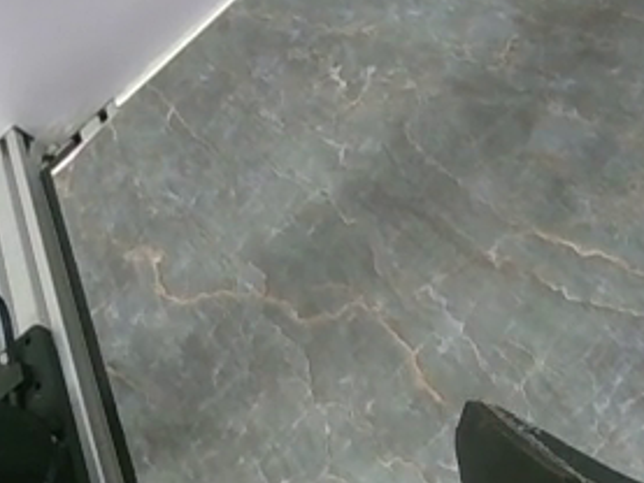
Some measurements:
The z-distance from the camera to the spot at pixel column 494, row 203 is 476 millimetres.
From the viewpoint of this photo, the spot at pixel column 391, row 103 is 541 millimetres away.
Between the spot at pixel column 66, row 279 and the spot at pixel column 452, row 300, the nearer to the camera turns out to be the spot at pixel column 452, row 300.
